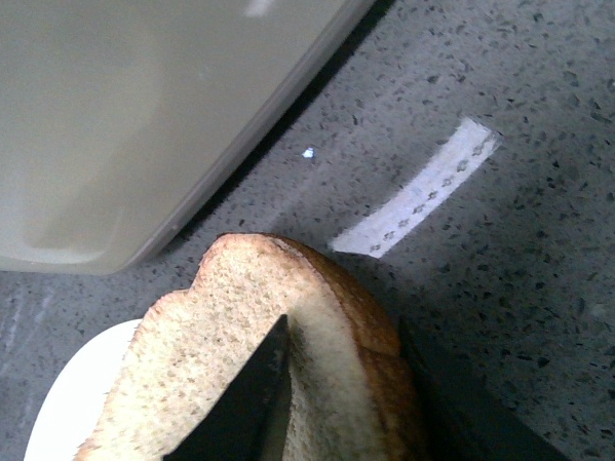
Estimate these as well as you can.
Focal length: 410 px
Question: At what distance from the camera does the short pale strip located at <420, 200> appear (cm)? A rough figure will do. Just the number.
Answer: 12

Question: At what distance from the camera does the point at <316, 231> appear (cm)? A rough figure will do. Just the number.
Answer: 14

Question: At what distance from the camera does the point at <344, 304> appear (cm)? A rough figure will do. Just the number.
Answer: 9

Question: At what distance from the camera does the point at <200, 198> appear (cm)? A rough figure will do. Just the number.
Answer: 15

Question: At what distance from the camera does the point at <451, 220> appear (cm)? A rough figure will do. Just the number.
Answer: 12

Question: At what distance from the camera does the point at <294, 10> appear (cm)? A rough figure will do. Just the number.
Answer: 11

